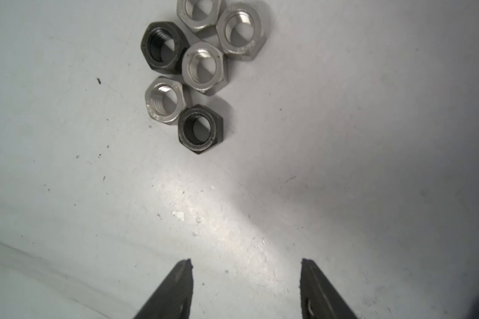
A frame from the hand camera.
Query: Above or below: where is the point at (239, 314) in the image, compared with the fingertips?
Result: The point at (239, 314) appears below the fingertips in the image.
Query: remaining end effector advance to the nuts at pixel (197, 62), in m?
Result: 0.067 m along the approach axis.
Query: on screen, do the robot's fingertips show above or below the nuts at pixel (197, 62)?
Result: The robot's fingertips appear below the nuts at pixel (197, 62) in the image.
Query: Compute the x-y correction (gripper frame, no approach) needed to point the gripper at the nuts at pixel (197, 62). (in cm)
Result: Go 3.1 cm to the left and 7.7 cm up.
